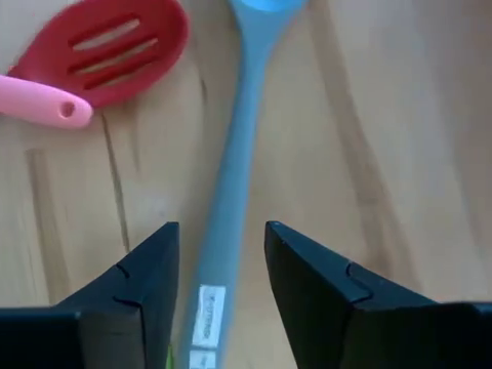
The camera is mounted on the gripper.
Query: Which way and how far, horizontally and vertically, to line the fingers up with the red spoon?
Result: Left: 2 inches; up: 2 inches
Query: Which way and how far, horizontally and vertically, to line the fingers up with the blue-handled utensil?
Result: Right: 1 inch; up: 3 inches
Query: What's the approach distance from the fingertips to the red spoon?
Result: 3 inches
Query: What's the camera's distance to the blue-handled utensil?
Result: 6 inches
